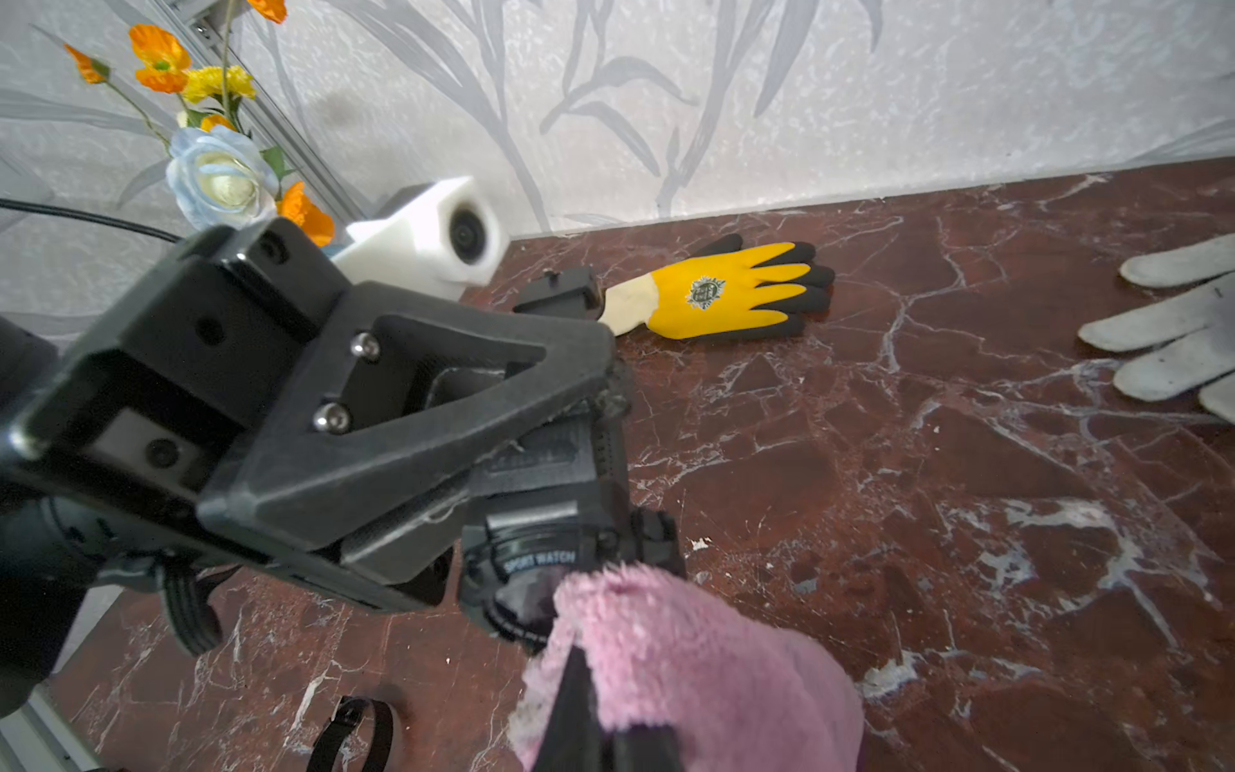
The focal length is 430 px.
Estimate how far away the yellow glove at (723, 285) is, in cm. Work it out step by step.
Real size ≈ 22.9 cm
Endpoints: (611, 287), (829, 285)
Apparent size = √((829 − 611)² + (287 − 285)²) = 218 px
Depth = focal length × real size / apparent size = 430 × 22.9 / 218 = 45.2 cm
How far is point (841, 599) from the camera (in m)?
0.288
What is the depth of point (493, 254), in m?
0.182
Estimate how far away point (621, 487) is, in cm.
9.8
